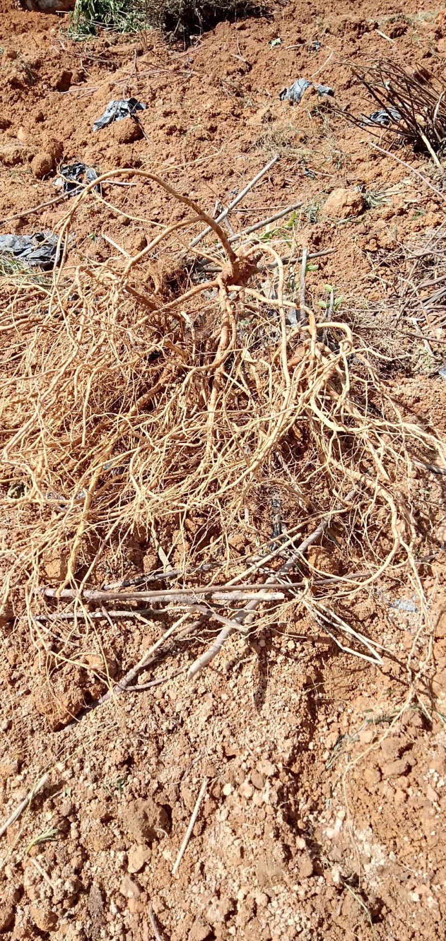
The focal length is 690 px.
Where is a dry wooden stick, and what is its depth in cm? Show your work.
Location: (165, 594)
Edge pixels: (42, 594), (282, 592)
Apparent span = √((282 - 42)² + (594 - 592)²) = 240 px
True span ≈ 46.3 cm
Depth = focal length · true span / apparent span = 690 · 46.3 / 240 = 133.1 cm
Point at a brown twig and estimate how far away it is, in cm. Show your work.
Location: (190, 826)
Edge pixels: (173, 875), (206, 777)
Apparent span = √((206 - 173)² + (875 - 777)²) = 103 px
True span ≈ 17.3 cm
Depth = focal length · true span / apparent span = 690 · 17.3 / 103 = 115.9 cm
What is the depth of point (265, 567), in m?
1.35
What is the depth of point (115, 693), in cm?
125.8
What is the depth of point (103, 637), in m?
1.31
